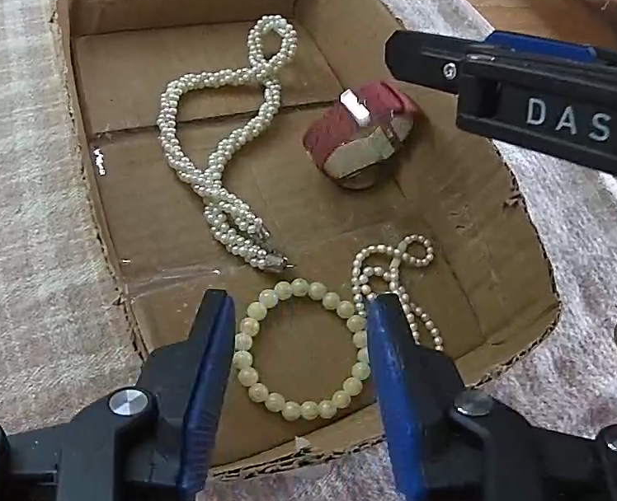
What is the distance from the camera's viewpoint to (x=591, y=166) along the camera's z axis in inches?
3.76

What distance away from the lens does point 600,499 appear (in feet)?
0.206

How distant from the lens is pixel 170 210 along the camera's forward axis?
22.5cm

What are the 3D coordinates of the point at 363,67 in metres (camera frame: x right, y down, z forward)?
(0.032, -0.105, 0.278)

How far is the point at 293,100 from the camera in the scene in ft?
0.908

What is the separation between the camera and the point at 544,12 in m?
1.179

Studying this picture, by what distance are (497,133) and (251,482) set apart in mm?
158

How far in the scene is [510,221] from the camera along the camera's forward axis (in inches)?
8.75

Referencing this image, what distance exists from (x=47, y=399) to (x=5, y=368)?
0.022m

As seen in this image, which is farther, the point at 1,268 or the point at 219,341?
the point at 1,268

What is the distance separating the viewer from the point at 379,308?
0.114 meters

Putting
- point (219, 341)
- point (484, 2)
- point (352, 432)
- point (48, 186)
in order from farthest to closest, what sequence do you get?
point (484, 2) > point (48, 186) > point (352, 432) > point (219, 341)

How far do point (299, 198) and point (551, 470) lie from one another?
195 mm

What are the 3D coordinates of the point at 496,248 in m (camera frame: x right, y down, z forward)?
(0.089, 0.001, 0.231)

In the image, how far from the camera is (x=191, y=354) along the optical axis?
0.097 metres

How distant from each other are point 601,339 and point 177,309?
0.798 feet

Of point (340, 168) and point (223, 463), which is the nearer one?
point (223, 463)

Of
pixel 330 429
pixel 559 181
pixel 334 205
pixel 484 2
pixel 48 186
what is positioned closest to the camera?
pixel 330 429

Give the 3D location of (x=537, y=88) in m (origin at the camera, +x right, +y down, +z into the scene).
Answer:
(0.051, -0.034, 0.099)

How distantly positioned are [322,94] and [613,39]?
145.7 centimetres

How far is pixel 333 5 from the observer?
284mm

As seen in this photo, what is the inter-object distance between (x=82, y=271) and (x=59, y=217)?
2.9 centimetres

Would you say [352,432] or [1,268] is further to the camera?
[1,268]
